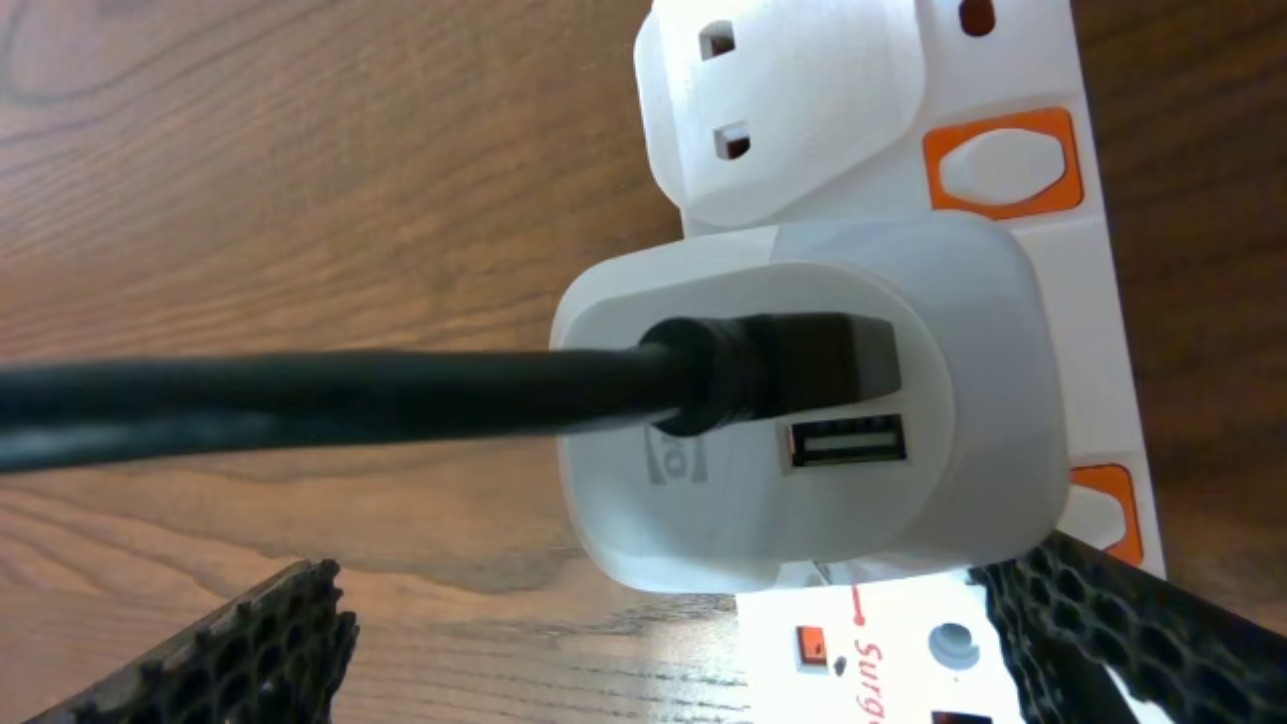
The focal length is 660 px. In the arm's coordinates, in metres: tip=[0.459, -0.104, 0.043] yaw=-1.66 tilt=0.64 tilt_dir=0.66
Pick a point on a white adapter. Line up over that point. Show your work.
White adapter: pixel (905, 483)
Spot straight below the gripper: (636, 598)
Offset right in the image ≈ 0.037 m
Offset up in the image ≈ 0.020 m
Image right, in the arm's axes = (cos(yaw), sin(yaw)) = (cos(-1.66), sin(-1.66)) = (-0.089, -0.996)
Image up, in the arm's axes = (-sin(yaw), cos(yaw)) = (0.996, -0.089)
Move = offset right × image right + offset up × image up = 0.037 × (-0.089, -0.996) + 0.020 × (0.996, -0.089) = (0.017, -0.039) m
New position = tip + move = (0.459, -0.104) + (0.017, -0.039) = (0.476, -0.143) m
Length of the move = √(0.017² + (-0.039)²) = 0.043 m
Already lined up (within 0.02 m)? 0.043 ≥ 0.02, so no
